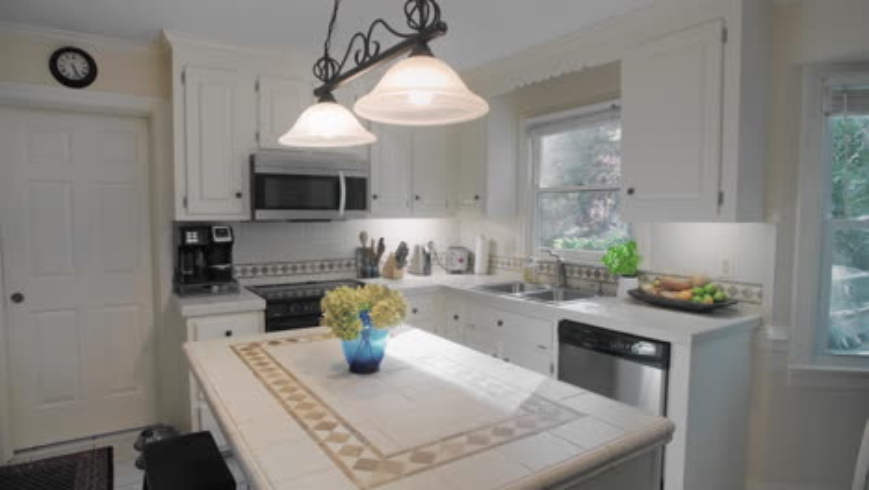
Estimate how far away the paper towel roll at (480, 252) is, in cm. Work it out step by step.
Edges: (482, 234), (480, 274)
Physical size ≈ 33.5 cm
Size in pixels = √((482 − 480)² + (274 − 234)²) = 40 px
Focal length ≈ 500 px
Depth = focal length × physical size / size in pixels = 500 × 33.5 / 40 = 418.8 cm
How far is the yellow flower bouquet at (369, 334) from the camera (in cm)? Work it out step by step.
Edges: (365, 283), (365, 374)
Physical size ≈ 29.7 cm
Size in pixels = 374 − 283 = 91 px
Depth = focal length × physical size / size in pixels = 500 × 29.7 / 91 = 163.2 cm
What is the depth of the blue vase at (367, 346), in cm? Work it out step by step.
Edges: (364, 310), (364, 374)
Physical size ≈ 21.2 cm
Size in pixels = 374 − 310 = 64 px
Depth = focal length × physical size / size in pixels = 500 × 21.2 / 64 = 165.6 cm
